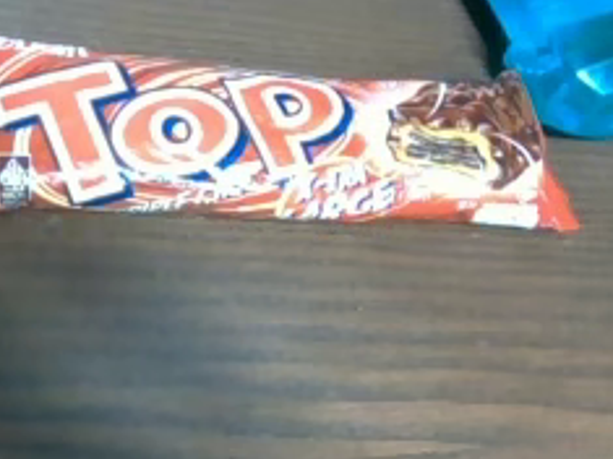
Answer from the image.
Q1. How far into the scene is the point at (76, 277), counting from the camera? (in inches)
A1. around 8.0 inches

Q2. How far into the scene is the point at (512, 342), counting from the camera? (in inches)
A2. around 9.3 inches

Q3. How far into the scene is the point at (449, 162), counting from the camera? (in inches)
A3. around 9.4 inches

